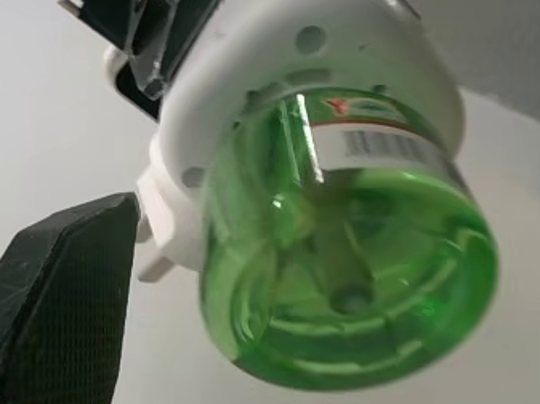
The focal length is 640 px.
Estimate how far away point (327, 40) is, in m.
0.114
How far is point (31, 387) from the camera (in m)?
0.066
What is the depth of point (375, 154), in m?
0.093
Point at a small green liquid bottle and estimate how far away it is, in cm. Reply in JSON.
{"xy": [295, 315], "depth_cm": 9.9}
